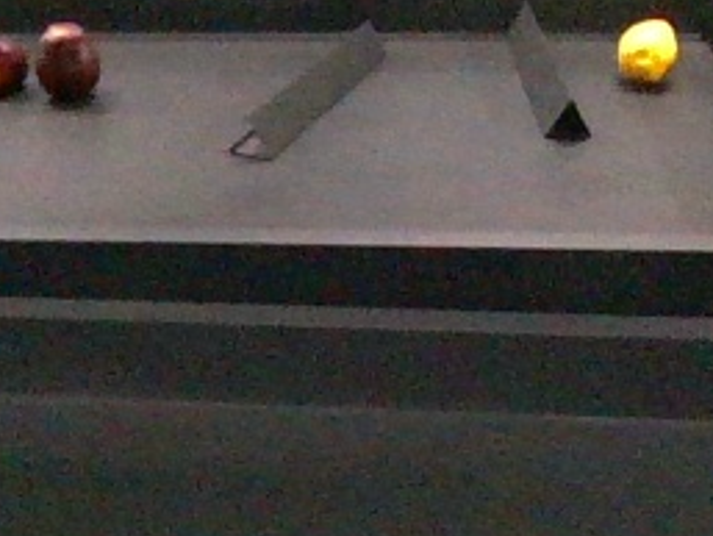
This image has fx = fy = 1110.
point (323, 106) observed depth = 1274 mm
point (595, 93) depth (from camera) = 1332 mm
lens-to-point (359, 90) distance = 1342 mm
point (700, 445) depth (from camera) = 763 mm
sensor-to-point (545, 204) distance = 1070 mm
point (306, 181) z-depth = 1112 mm
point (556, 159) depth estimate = 1162 mm
